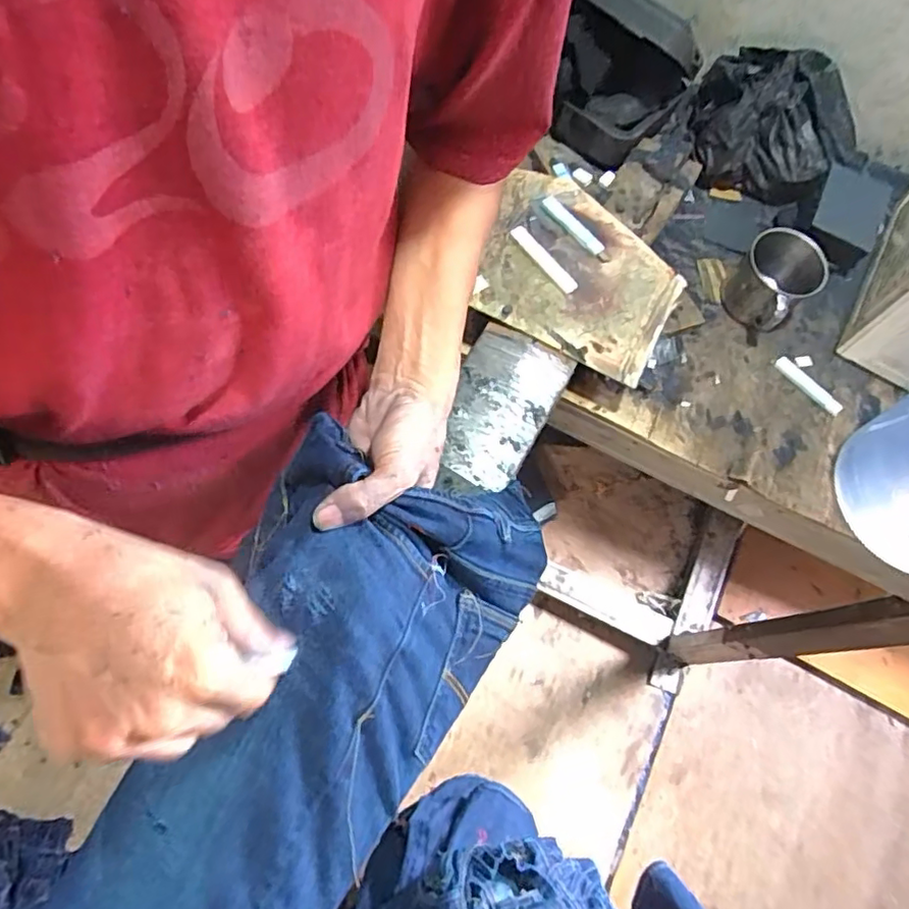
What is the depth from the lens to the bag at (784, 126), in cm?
72.0
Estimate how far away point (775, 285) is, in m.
0.634
